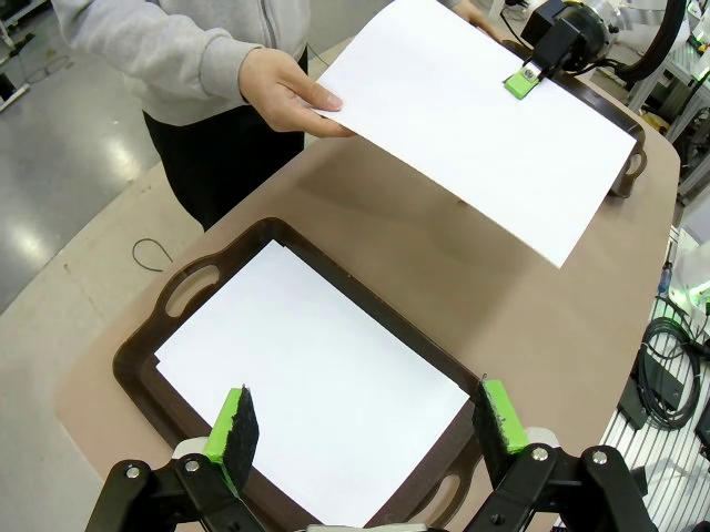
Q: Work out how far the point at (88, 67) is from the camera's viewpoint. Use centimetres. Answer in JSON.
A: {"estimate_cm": 208.9}
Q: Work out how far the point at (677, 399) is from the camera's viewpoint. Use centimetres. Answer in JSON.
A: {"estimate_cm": 57.9}
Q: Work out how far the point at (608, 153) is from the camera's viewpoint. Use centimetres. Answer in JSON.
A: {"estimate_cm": 34.1}
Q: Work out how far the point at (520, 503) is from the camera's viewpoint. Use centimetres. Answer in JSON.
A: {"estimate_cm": 7.3}
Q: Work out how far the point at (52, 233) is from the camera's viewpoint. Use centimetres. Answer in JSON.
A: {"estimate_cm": 149.1}
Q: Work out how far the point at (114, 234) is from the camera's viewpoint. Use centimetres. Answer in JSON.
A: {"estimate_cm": 150.9}
